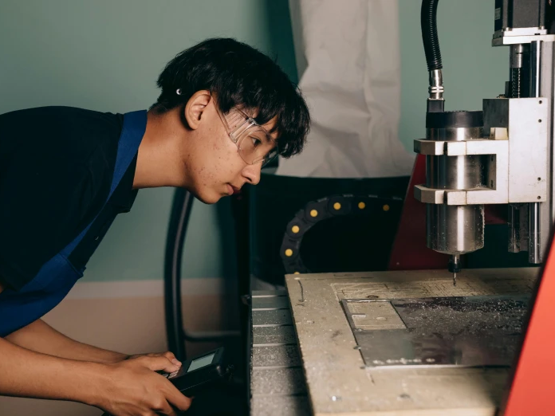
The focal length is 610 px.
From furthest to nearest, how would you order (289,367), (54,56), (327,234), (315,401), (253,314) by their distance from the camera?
(54,56) → (327,234) → (253,314) → (289,367) → (315,401)

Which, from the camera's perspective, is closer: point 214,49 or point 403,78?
point 214,49

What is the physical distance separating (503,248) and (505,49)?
64cm

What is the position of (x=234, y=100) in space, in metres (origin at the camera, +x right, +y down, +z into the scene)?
(-0.08, -0.21, 1.21)

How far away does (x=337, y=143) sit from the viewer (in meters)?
1.60

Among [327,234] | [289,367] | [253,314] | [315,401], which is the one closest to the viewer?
[315,401]

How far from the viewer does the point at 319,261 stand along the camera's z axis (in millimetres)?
1528

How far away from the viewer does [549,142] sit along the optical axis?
3.15 feet

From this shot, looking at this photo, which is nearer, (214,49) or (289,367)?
(289,367)

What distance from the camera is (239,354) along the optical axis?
208 cm

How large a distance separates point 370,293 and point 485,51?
1.10m

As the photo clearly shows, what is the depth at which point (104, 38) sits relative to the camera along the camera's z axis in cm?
190

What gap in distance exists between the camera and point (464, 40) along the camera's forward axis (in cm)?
192

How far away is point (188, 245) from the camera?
2.03m

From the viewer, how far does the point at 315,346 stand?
92 cm

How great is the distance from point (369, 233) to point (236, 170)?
0.42 metres

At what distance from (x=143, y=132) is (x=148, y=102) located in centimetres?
76

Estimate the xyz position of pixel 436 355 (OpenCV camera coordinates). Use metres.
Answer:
(0.23, 0.21, 0.87)

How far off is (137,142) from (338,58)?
2.01ft

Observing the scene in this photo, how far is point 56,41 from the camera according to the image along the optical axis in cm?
189

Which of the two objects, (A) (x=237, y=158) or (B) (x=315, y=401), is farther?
(A) (x=237, y=158)

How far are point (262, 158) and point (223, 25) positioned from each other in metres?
0.78

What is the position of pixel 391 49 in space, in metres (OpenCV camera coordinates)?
(0.30, -0.41, 1.60)
